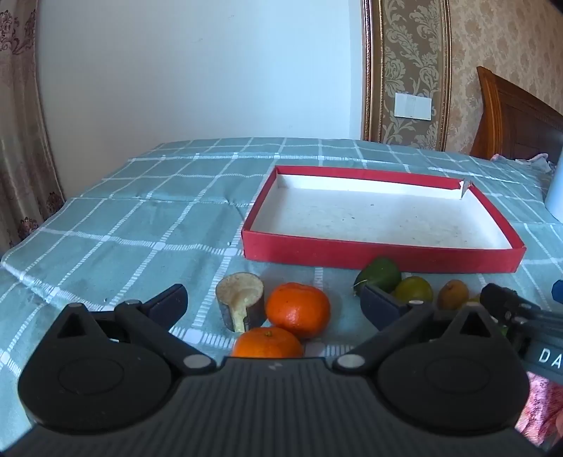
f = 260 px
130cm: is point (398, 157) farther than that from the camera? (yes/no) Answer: no
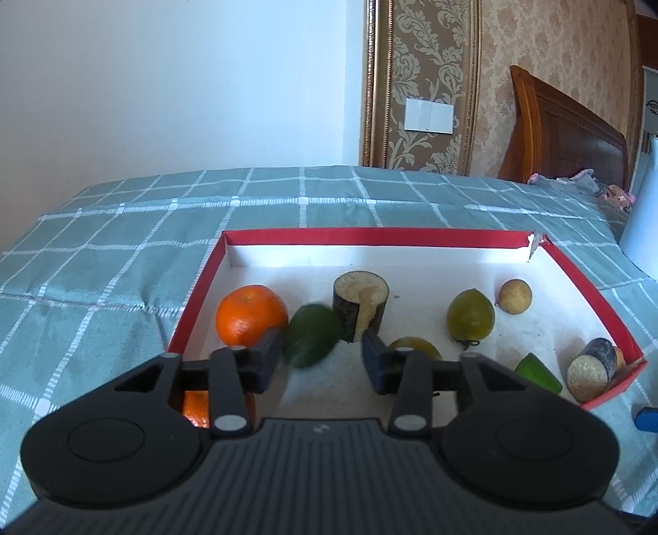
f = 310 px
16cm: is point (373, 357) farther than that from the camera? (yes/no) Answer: no
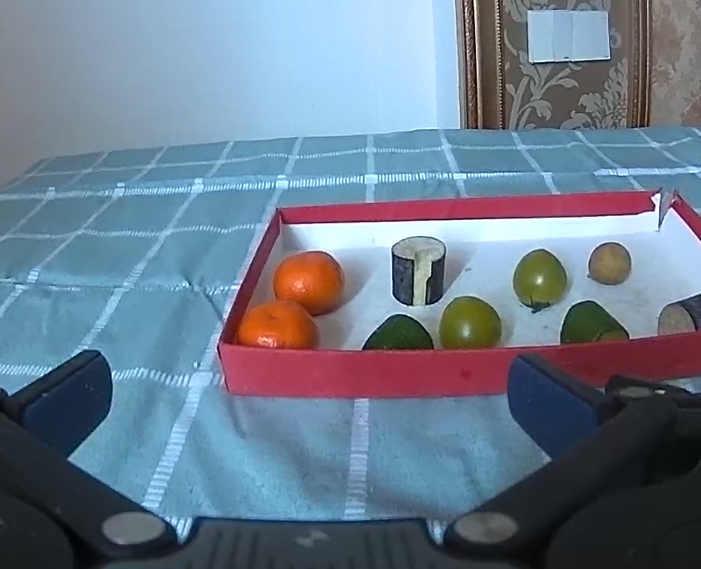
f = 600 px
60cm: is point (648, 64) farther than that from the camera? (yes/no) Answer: yes
